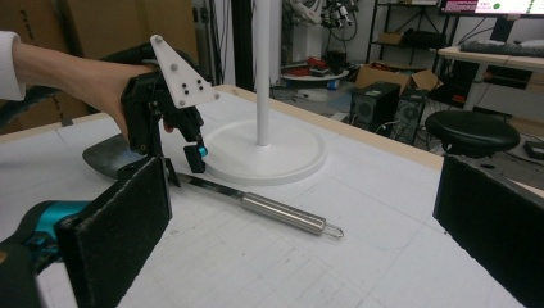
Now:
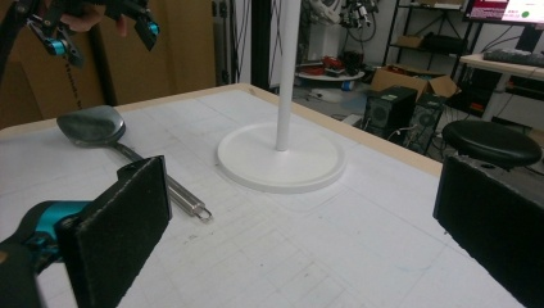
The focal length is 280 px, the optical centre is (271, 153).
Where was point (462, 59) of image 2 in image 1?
[440, 52]
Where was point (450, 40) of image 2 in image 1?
[429, 35]
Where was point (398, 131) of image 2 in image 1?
[384, 126]
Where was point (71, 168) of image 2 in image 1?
[49, 174]
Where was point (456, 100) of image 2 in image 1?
[439, 93]
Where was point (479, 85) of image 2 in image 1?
[459, 77]
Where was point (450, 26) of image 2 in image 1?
[429, 21]
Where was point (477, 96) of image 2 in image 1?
[458, 88]
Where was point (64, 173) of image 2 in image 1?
[43, 180]
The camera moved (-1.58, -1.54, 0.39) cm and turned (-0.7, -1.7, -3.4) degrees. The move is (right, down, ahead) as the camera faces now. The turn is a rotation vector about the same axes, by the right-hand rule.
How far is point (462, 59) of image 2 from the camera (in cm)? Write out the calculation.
In image 1: (440, 52)
Lens distortion: small
Corrected for the turn = (440, 52) rotated by (0.7, 1.7, 3.4) degrees = (458, 57)
Disparity in x = 458 - 462 = -4 px, too small to triangulate
Depth by eye ≈ 142.3 cm
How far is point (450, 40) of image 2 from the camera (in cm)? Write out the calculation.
In image 1: (429, 35)
Lens distortion: small
Corrected for the turn = (429, 35) rotated by (0.7, 1.7, 3.4) degrees = (448, 39)
Disparity in x = 448 - 450 = -2 px, too small to triangulate
Depth by eye ≈ 274.3 cm
